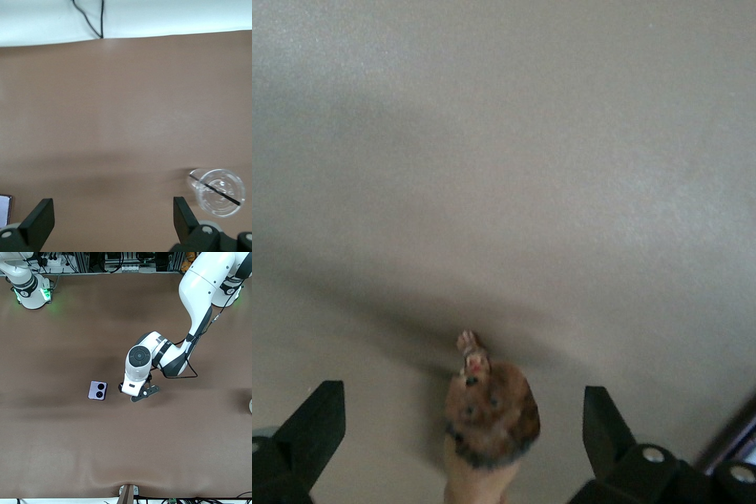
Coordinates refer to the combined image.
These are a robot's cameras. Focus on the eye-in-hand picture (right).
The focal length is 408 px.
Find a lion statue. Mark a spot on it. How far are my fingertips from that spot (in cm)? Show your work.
Where the fingertips would meet: pixel (464, 409), depth ≈ 16.4 cm
Lion statue: pixel (490, 411), depth ≈ 12.8 cm
Forward = object depth - fingertip depth = 12.8 - 16.4 = -3.6 cm
Right of the fingertips ≈ 1.0 cm
Down from the fingertips ≈ -1.3 cm
Straight-line distance = √(forward² + right² + down²) = √((-3.6)² + 1.0² + (-1.3)²) = 4.0 cm
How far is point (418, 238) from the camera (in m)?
0.181
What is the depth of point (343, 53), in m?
0.165
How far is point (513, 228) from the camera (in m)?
0.180
